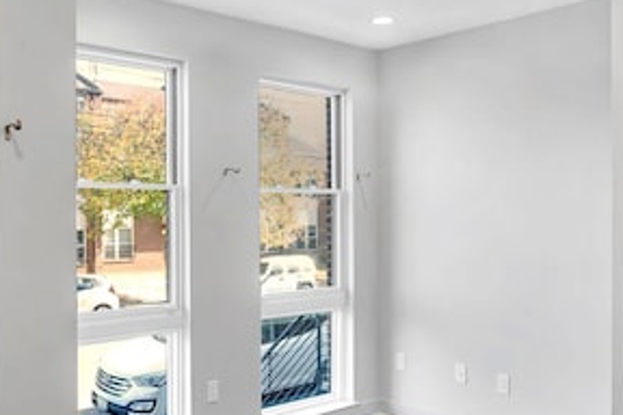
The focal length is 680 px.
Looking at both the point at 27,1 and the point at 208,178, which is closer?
the point at 27,1

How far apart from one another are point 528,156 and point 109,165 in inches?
102

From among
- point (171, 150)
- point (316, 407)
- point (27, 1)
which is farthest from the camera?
point (316, 407)

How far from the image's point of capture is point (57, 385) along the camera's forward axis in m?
2.23

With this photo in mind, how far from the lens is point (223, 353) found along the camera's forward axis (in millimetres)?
4194

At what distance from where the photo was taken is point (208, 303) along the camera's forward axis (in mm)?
4117

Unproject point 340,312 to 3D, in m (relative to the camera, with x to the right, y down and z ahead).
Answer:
(0.20, 0.79, 5.10)

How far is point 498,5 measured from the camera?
166 inches

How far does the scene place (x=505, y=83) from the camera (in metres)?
4.54

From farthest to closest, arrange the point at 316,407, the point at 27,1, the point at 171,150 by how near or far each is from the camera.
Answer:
the point at 316,407, the point at 171,150, the point at 27,1

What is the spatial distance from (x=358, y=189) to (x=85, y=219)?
2.17m

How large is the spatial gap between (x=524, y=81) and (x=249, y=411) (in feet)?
8.97

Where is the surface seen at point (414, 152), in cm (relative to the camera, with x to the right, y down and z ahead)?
(72, -39, 503)

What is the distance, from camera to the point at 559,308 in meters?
4.26

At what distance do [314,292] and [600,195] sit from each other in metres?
1.94

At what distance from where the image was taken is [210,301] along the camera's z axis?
4.13 m

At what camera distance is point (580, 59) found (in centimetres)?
421

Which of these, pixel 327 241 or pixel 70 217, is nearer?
pixel 70 217

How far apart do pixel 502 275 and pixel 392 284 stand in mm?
903

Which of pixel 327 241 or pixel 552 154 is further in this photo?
pixel 327 241

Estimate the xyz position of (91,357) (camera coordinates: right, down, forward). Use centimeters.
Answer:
(-125, 85, 372)

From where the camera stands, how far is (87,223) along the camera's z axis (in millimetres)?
3665

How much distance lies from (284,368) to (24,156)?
9.91ft
